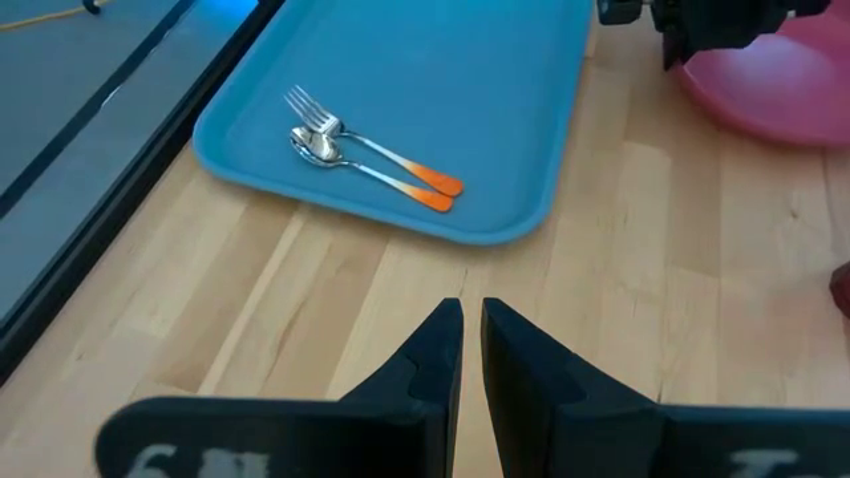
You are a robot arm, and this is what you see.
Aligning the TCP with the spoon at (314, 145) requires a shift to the left.
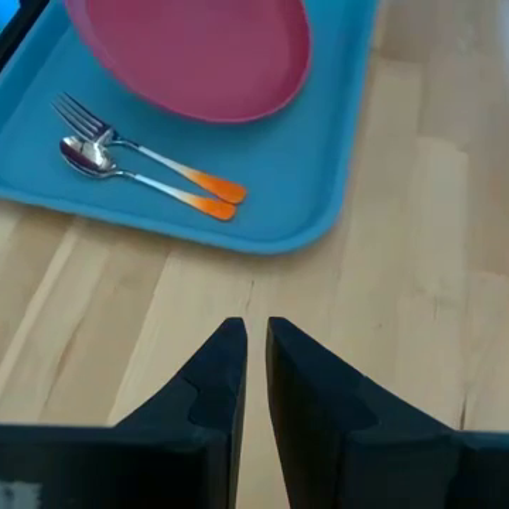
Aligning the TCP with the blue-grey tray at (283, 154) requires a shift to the right.
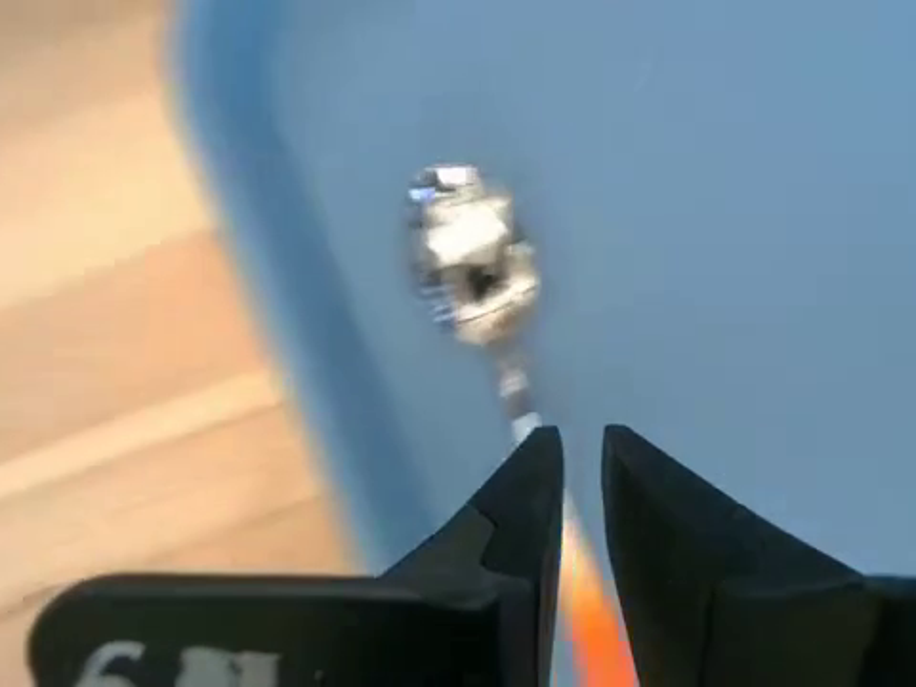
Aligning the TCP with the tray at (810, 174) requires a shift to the right.
